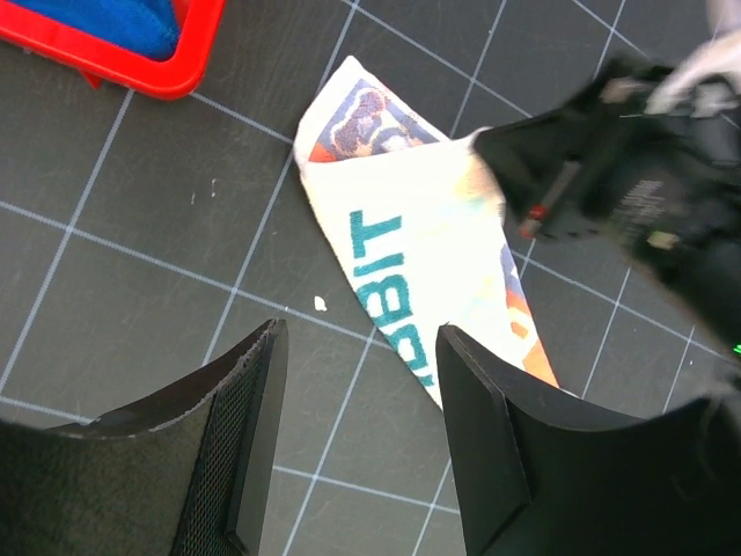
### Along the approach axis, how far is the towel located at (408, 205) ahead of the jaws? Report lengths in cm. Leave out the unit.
16.8

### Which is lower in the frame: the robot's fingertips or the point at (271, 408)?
the point at (271, 408)

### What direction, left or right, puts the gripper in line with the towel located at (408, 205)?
right

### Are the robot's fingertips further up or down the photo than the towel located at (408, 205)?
down

